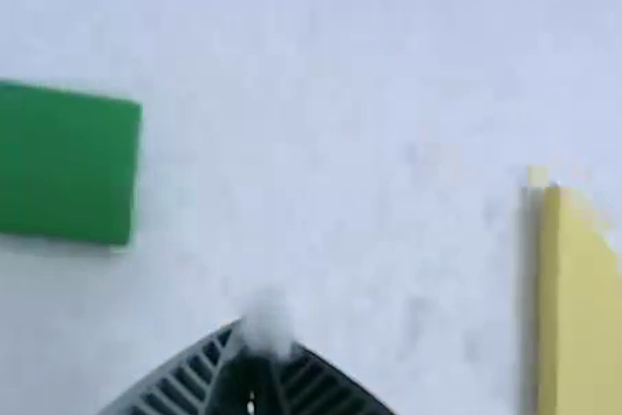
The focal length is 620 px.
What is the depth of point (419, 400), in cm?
16.9
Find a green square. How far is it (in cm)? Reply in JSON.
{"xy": [59, 164], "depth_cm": 14.7}
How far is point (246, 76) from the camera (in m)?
0.170
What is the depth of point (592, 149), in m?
0.189
